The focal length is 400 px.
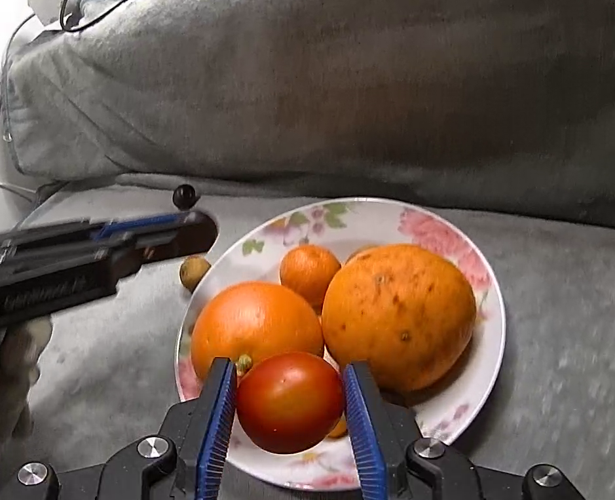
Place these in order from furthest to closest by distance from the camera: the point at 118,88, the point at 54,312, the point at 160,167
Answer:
the point at 160,167 > the point at 118,88 > the point at 54,312

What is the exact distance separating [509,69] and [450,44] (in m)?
0.037

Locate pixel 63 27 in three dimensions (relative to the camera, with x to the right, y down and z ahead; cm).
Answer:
(-22.6, -21.5, 28.8)

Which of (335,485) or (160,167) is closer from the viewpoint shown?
(335,485)

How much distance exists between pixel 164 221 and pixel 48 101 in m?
0.340

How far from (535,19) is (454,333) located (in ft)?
0.552

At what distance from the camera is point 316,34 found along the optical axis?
0.216m

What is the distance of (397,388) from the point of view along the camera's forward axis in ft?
0.559

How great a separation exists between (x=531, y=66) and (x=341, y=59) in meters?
0.112

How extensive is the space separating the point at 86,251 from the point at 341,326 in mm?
115

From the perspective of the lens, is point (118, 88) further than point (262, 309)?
Yes

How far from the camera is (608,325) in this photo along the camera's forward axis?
0.183 m

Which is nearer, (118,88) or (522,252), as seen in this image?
(522,252)

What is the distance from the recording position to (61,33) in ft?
1.114

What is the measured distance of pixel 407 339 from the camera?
0.161m

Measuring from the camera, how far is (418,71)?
0.214 metres

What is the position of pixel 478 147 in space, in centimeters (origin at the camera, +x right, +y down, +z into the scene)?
(11.1, -6.7, 23.9)

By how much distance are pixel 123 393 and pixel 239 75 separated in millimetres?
232

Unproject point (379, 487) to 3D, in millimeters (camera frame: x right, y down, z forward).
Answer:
(15, 49, 72)

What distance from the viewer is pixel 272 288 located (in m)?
0.185

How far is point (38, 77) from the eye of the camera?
365mm

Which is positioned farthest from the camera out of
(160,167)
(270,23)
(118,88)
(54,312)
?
(160,167)

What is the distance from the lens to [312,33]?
21.7cm
